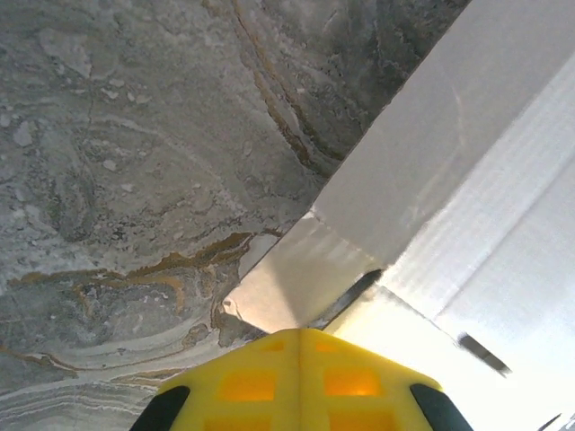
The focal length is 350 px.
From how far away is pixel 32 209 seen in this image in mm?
84

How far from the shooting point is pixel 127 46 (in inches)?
3.16

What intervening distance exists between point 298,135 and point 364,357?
6.3 centimetres

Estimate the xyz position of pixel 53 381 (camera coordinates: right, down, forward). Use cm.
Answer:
(-7.0, 4.8, 10.2)

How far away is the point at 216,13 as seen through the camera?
0.277 ft

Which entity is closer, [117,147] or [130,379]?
[117,147]

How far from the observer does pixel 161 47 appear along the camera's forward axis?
0.083 meters

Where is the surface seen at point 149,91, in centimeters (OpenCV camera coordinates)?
(-3.5, -3.0, 8.5)

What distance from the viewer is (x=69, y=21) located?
75 millimetres

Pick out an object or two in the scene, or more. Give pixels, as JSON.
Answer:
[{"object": "paper box", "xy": [467, 180]}]

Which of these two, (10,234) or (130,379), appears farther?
(130,379)

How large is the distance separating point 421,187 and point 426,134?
1.5 centimetres

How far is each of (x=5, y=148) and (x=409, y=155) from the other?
0.323ft

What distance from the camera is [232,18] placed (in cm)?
8.6

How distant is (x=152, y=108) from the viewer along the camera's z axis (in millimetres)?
87

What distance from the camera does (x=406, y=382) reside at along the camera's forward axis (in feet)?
0.207

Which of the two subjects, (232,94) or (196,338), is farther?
(196,338)

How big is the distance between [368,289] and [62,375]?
0.309ft
